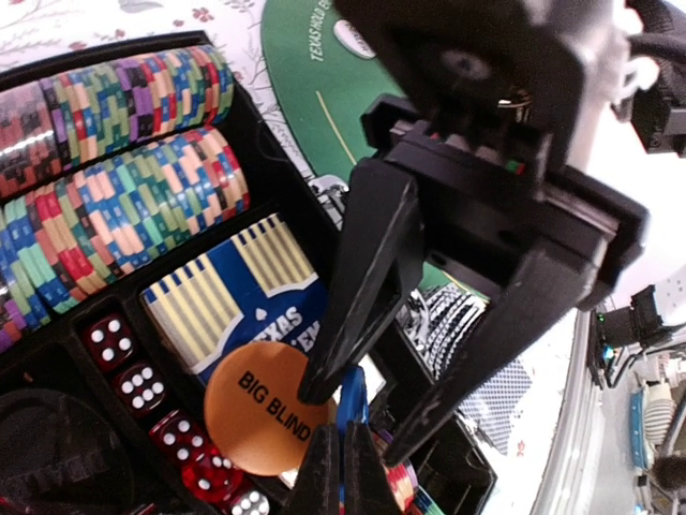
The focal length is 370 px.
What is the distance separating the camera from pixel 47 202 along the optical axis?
82mm

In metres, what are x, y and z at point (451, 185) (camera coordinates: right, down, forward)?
(0.032, -0.019, 0.099)

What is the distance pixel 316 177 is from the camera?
0.211m

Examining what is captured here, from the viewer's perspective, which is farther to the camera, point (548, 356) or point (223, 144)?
point (548, 356)

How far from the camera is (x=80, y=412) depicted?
0.300 feet

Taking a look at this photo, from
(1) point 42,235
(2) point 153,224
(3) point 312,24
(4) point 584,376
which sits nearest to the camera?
(1) point 42,235

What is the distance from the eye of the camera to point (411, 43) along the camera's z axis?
0.181 ft

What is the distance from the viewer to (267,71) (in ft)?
0.713

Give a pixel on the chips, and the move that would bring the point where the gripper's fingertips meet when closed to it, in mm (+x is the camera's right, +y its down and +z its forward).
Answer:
(118, 161), offset (-73, -82, 9)

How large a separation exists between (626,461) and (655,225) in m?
0.456

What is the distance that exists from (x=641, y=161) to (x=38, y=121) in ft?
2.486

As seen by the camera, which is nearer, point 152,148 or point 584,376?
point 152,148

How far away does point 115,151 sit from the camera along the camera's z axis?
11.5 cm

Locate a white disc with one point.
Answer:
(354, 38)

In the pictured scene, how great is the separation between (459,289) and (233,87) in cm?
16.9

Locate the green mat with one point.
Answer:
[306, 75]

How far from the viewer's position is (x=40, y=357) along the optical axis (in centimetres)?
8.5

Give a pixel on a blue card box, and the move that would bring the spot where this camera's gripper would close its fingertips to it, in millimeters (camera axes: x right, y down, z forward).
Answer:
(241,290), offset (-36, -38, 35)

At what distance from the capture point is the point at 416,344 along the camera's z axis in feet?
0.601

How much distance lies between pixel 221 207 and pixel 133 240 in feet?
0.119

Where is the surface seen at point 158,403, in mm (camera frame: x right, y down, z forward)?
(-60, 50, 103)
